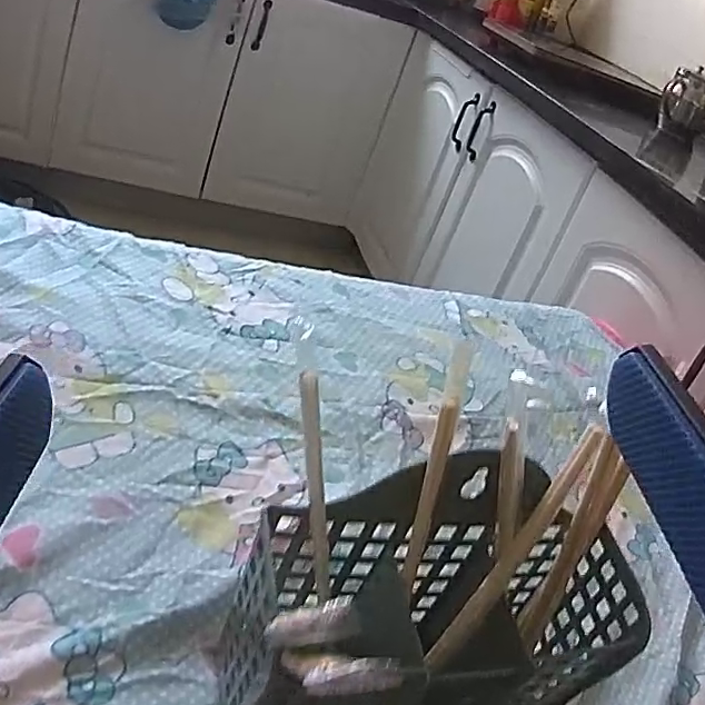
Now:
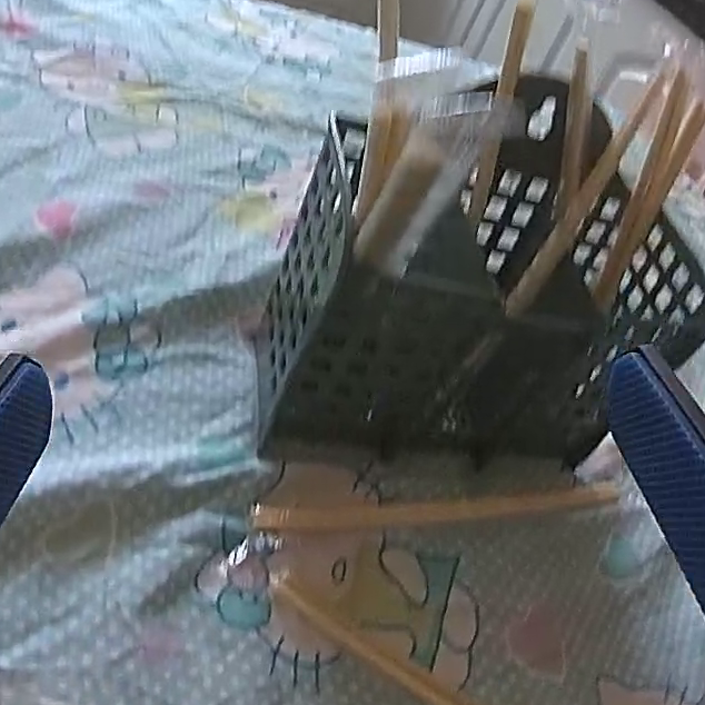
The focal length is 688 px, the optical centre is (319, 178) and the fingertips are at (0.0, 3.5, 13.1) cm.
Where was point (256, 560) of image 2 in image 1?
out of view
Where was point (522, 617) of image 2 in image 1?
out of view
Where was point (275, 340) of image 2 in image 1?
[233, 663]
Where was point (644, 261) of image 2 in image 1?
[585, 575]
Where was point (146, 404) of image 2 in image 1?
out of view
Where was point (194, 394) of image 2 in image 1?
out of view
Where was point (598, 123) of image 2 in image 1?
[533, 476]
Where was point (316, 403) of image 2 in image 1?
out of view
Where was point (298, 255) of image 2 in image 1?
[255, 584]
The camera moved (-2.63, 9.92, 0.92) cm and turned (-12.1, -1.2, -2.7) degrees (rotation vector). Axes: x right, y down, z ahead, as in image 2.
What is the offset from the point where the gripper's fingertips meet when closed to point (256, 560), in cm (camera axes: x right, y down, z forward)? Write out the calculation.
Same point in image 1: out of view, so can't triangulate
Depth by eye ≈ 22.7 cm
Right of the camera ≈ -2.3 cm
Down from the camera ≈ 14.3 cm
From the fingertips = (right, down, depth) - fingertips = (-2.3, 14.3, 22.7) - (0.0, 3.5, 13.1) = (-2.3, 10.8, 9.6) cm
Between the fingers? no
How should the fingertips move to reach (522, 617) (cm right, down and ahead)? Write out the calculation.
Same point in image 1: out of view, so can't triangulate
Depth by eye ≈ 23.6 cm
Right of the camera ≈ 8.5 cm
Down from the camera ≈ 18.5 cm
From the fingertips = (right, down, depth) - fingertips = (8.5, 18.5, 23.6) - (0.0, 3.5, 13.1) = (8.5, 15.0, 10.5) cm
Between the fingers? no
